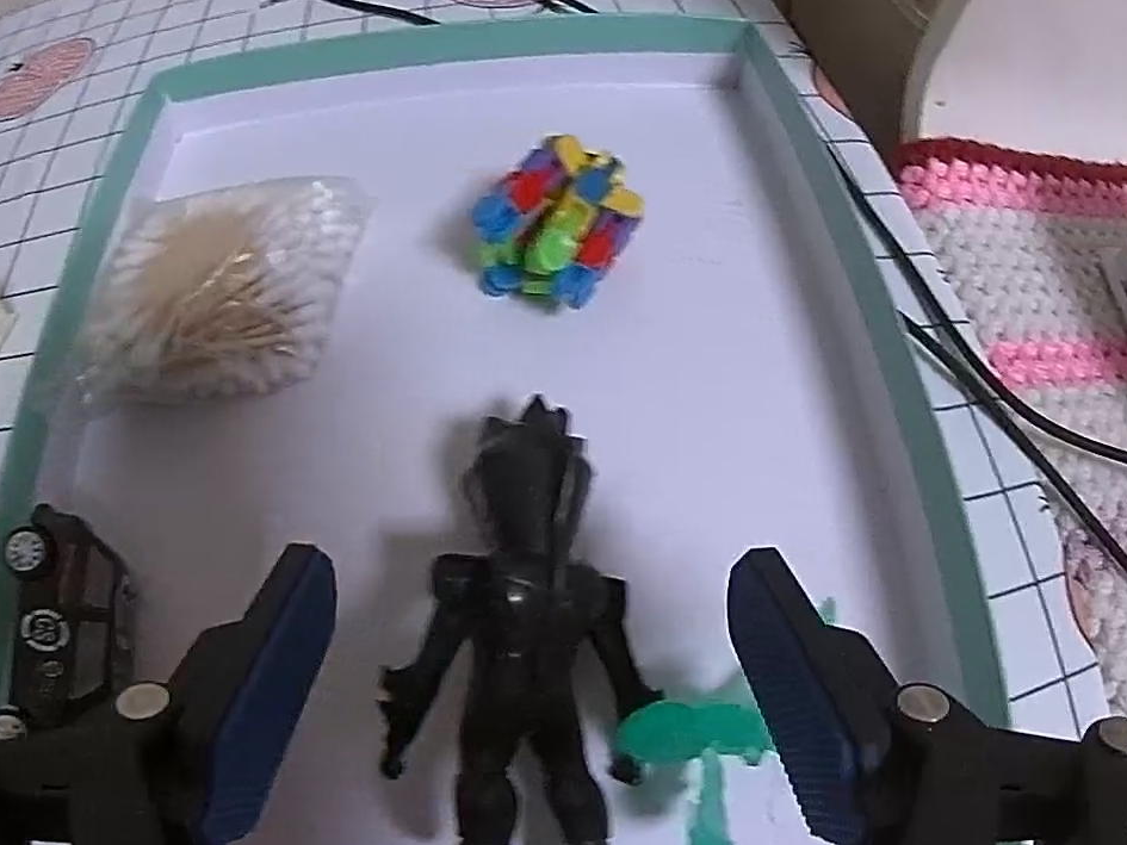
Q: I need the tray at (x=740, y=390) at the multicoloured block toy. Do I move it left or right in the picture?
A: left
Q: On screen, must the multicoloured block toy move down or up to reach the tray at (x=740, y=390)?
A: down
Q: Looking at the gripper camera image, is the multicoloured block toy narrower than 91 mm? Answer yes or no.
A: Yes
